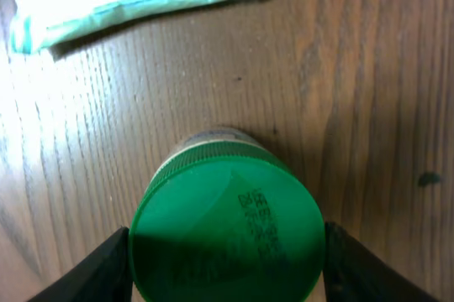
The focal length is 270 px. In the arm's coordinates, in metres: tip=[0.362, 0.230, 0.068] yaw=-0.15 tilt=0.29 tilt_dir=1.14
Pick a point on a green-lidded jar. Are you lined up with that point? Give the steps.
Green-lidded jar: at (227, 235)
Where the gripper would land: (221, 249)
Gap right in the image ≈ 0.001 m
Gap up in the image ≈ 0.011 m
Image right, in the arm's axes = (cos(yaw), sin(yaw)) = (cos(-0.15), sin(-0.15)) = (0.989, -0.149)
Image up, in the arm's axes = (-sin(yaw), cos(yaw)) = (0.149, 0.989)
Move = gap right × image right + gap up × image up = 0.001 × (0.989, -0.149) + 0.011 × (0.149, 0.989) = (0.003, 0.011) m
Goal = tip + move = (0.362, 0.230) + (0.003, 0.011) = (0.365, 0.241) m
Length of the move = √(0.003² + 0.011²) = 0.011 m
Lined up (within 0.02 m)? 0.011 < 0.02, so yes
